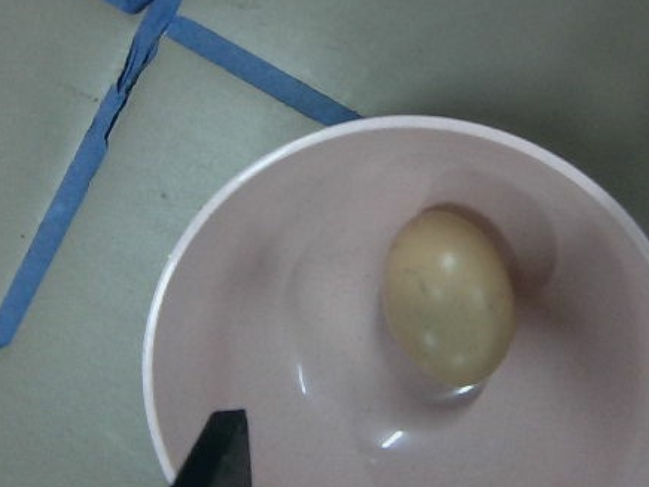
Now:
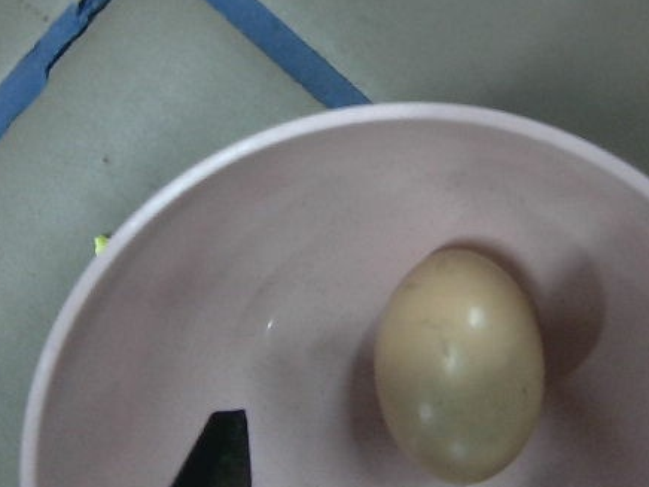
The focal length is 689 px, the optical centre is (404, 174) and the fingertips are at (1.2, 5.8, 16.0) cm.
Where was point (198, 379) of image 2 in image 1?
[264, 343]
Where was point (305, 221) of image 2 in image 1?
[315, 212]
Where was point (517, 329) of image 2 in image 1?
[483, 264]
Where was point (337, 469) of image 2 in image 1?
[382, 392]
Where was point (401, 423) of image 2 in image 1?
[412, 349]
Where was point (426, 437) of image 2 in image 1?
[435, 355]
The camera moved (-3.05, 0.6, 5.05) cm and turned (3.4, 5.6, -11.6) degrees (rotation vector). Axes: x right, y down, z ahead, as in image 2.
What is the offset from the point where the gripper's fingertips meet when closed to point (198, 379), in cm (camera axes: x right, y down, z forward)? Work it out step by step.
Same point in image 1: (264, 343)
Lens distortion: small
Corrected for the turn = (264, 343) rotated by (-3.4, -5.6, 11.6) degrees = (153, 352)
Disparity in x = 153 - 198 = -45 px
Pixels from centre = 153 - 404 = -251 px
Depth = (focal length * move right - pixels from centre * move ahead) / disparity = (689 * (-3.05) - (-251) * 5.05) / (-45) = (-2101.45 - (-1267.55)) / (-45) = -833.9 / (-45) = 18.5 cm
Right of the camera = (x - centre x) * depth / focal length = (198 - 404) * 18.5 / 689 = -5.5 cm
Down from the camera = (y - centre y) * depth / focal length = (379 - 174) * 18.5 / 689 = 5.5 cm
Offset = (right, down, depth) - fingertips = (-5.5, 5.5, 18.5) - (1.2, 5.8, 16.0) = (-6.7, -0.3, 2.5) cm
Would closing now pinch that exact spot? no
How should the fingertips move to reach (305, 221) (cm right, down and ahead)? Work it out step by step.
Same point in image 1: (315, 212)
Lens distortion: small
Corrected for the turn = (315, 212) rotated by (-3.4, -5.6, 11.6) degrees = (235, 228)
Disparity in x = 235 - 305 = -70 px
Pixels from centre = 235 - 404 = -169 px
Depth = (focal length * move right - pixels from centre * move ahead) / disparity = (689 * (-3.05) - (-169) * 5.05) / (-70) = (-2101.45 - (-853.45)) / (-70) = -1248 / (-70) = 17.8 cm
Right of the camera = (x - centre x) * depth / focal length = (305 - 404) * 17.8 / 689 = -2.6 cm
Down from the camera = (y - centre y) * depth / focal length = (221 - 174) * 17.8 / 689 = 1.2 cm
Offset = (right, down, depth) - fingertips = (-2.6, 1.2, 17.8) - (1.2, 5.8, 16.0) = (-3.8, -4.6, 1.8) cm
Would closing now pinch that exact spot? no
